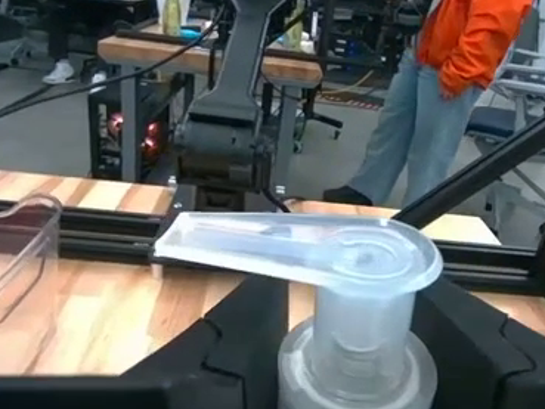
The depth of pixel [18, 52] is 4302 mm.
A straight line from pixel [76, 210] to pixel [185, 78] would be 2286 mm long.
The image puts pixel [195, 340] at a depth of 68 mm.
From the viewpoint of this photo, pixel [220, 344] is 67 mm away.
Pixel [76, 210] appears at a camera distance of 539 mm.
Measured from the camera, pixel [185, 78] is 2696 mm away.
